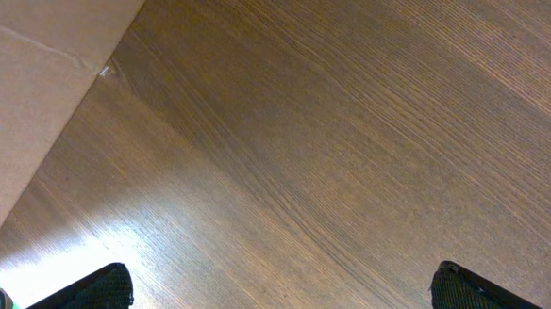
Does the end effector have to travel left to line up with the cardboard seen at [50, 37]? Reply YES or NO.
YES.
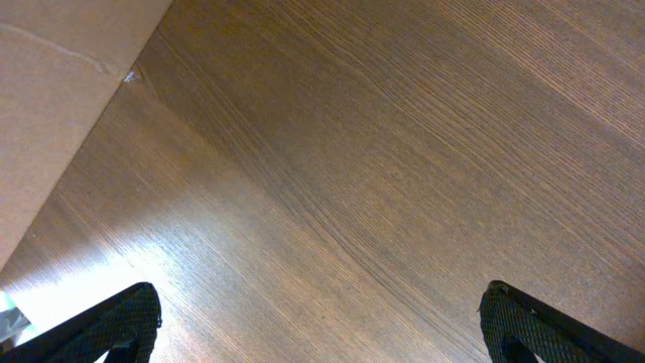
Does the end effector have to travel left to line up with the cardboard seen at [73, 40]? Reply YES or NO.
YES.
